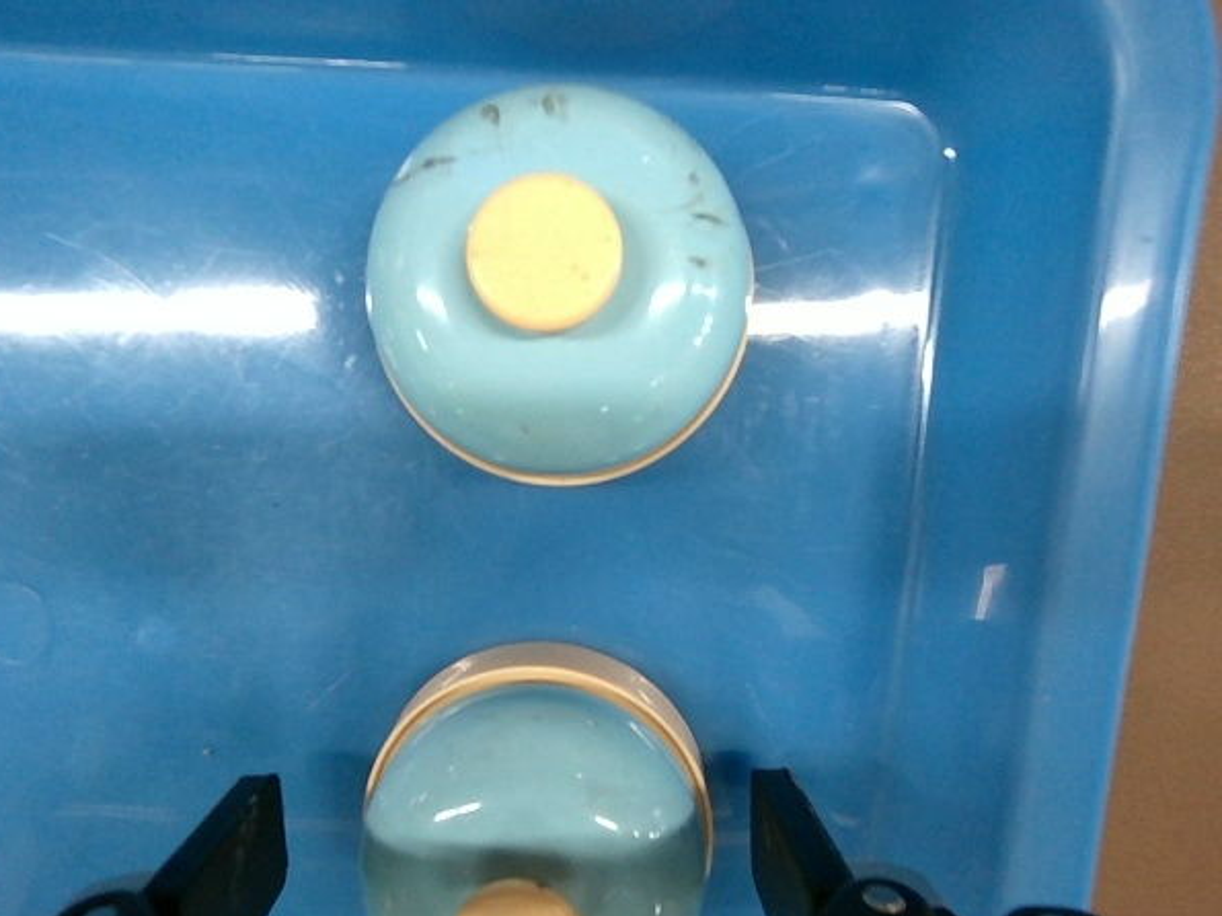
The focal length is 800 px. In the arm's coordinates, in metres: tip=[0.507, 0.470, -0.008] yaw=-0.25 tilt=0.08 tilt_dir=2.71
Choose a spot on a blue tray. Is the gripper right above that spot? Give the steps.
Blue tray: at (95, 535)
Where the gripper would land: (517, 785)
Gap right in the image ≈ -0.079 m
Gap up in the image ≈ 0.054 m
Image right, in the arm's axes = (cos(yaw), sin(yaw)) = (cos(-0.25), sin(-0.25)) = (0.969, -0.247)
Image up, in the arm's axes = (-sin(yaw), cos(yaw)) = (0.247, 0.969)
Move = gap right × image right + gap up × image up = -0.079 × (0.969, -0.247) + 0.054 × (0.247, 0.969) = (-0.063, 0.072) m
New position = tip + move = (0.507, 0.470) + (-0.063, 0.072) = (0.444, 0.542) m
Length of the move = √((-0.063)² + 0.072²) = 0.096 m
Lined up (within 0.02 m)? 0.096 ≥ 0.02, so no
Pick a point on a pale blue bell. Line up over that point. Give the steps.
Pale blue bell: at (559, 309)
Where the gripper would land: (517, 785)
Gap right in the image ≈ 0.014 m
Gap up in the image ≈ 0.089 m
Image right, in the arm's axes = (cos(yaw), sin(yaw)) = (cos(-0.25), sin(-0.25)) = (0.969, -0.247)
Image up, in the arm's axes = (-sin(yaw), cos(yaw)) = (0.247, 0.969)
Move = gap right × image right + gap up × image up = 0.014 × (0.969, -0.247) + 0.089 × (0.247, 0.969) = (0.036, 0.083) m
New position = tip + move = (0.507, 0.470) + (0.036, 0.083) = (0.543, 0.553) m
Length of the move = √(0.036² + 0.083²) = 0.090 m
Lined up before the move (within 0.02 m)? 0.090 ≥ 0.02, so no
